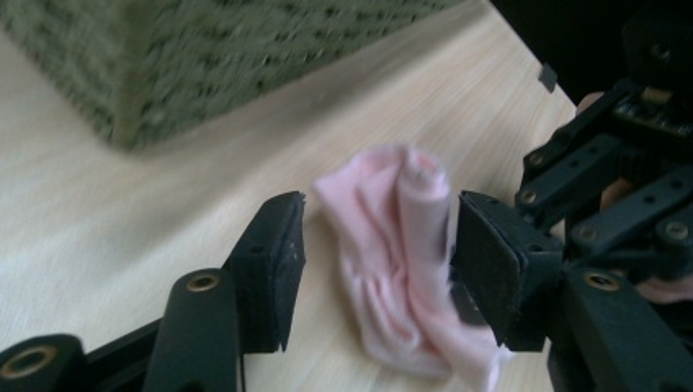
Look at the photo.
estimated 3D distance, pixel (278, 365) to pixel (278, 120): 9.5 cm
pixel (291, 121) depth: 15.5 cm
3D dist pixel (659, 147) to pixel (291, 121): 14.5 cm
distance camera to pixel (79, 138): 10.7 cm
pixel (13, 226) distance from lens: 9.0 cm
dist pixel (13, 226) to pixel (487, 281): 11.9 cm
